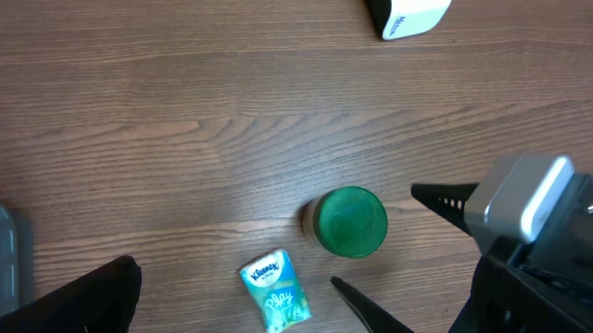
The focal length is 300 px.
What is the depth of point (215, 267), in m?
0.327
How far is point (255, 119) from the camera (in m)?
0.366
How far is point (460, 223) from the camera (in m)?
0.226
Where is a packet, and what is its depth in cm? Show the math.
Location: (269, 276)
Opposite edges: (255, 301), (297, 281)
Size in the image = √((297 − 255)² + (301 − 281)²) = 47 px
True size ≈ 4.6 cm
Depth = focal length × true size / size in the image = 300 × 4.6 / 47 = 29.4 cm
